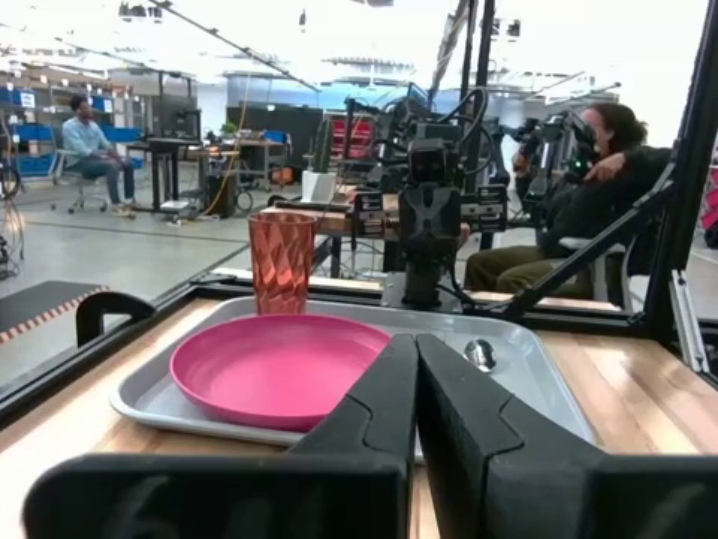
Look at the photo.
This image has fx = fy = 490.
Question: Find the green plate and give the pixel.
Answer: No green plate visible

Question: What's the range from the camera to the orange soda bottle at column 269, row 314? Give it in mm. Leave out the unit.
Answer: Can't see any orange soda bottle

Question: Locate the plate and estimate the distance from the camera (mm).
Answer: column 277, row 367, 563 millimetres

